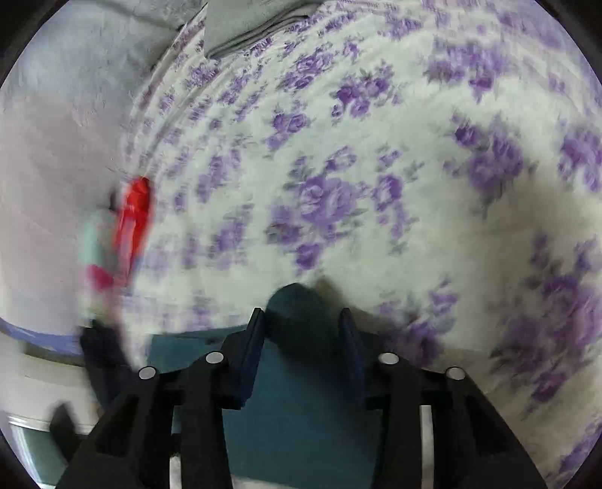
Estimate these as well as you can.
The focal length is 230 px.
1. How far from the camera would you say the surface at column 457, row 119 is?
3.6 in.
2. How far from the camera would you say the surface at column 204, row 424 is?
1.8 in.
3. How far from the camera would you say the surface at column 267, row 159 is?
7.1 in.
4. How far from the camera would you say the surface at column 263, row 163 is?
7.2 in.
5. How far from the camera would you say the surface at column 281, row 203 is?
6.3 in.
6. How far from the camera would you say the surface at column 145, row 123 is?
14.8 in.
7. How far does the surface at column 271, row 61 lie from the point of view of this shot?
Close to 8.9 in.
